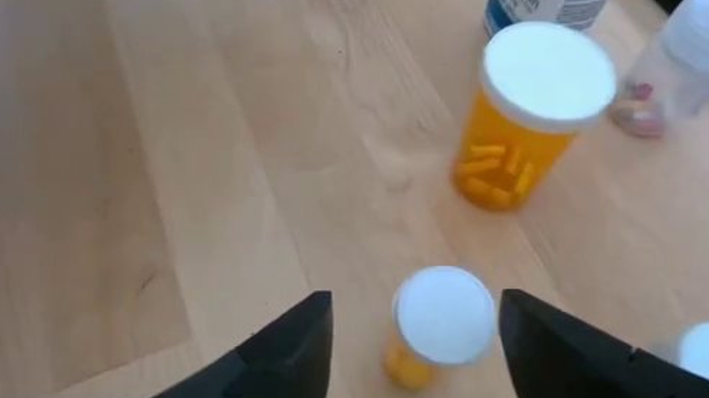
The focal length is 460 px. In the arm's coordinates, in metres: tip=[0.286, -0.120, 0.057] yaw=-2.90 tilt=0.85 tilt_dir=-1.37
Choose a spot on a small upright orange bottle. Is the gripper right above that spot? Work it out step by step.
Small upright orange bottle: pixel (439, 324)
Going straight down, the gripper lands at: (411, 315)
Error right in the picture ≈ 0.007 m
Error up in the picture ≈ -0.003 m
Picture right, in the arm's axes = (cos(yaw), sin(yaw)) = (cos(-2.90), sin(-2.90)) = (-0.971, -0.239)
Picture up, in the arm's axes = (-sin(yaw), cos(yaw)) = (0.239, -0.971)
Move = error right · picture right + error up · picture up = 0.007 · (-0.971, -0.239) + (-0.003) · (0.239, -0.971) = (-0.008, 0.001) m
Target = tip + move = (0.286, -0.120) + (-0.008, 0.001) = (0.278, -0.119) m
Length of the move = √((-0.008)² + 0.001²) = 0.008 m
Lined up (within 0.02 m)? 0.008 < 0.02, so yes
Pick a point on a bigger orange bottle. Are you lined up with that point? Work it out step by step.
Bigger orange bottle: pixel (528, 111)
Going straight down, the gripper lands at: (411, 315)
Error right in the picture ≈ 0.039 m
Error up in the picture ≈ 0.065 m
Picture right, in the arm's axes = (cos(yaw), sin(yaw)) = (cos(-2.90), sin(-2.90)) = (-0.971, -0.239)
Picture up, in the arm's axes = (-sin(yaw), cos(yaw)) = (0.239, -0.971)
Move = error right · picture right + error up · picture up = 0.039 · (-0.971, -0.239) + 0.065 · (0.239, -0.971) = (-0.022, -0.072) m
Target = tip + move = (0.286, -0.120) + (-0.022, -0.072) = (0.264, -0.192) m
Length of the move = √((-0.022)² + (-0.072)²) = 0.075 m
Lined up (within 0.02 m)? 0.075 ≥ 0.02, so no
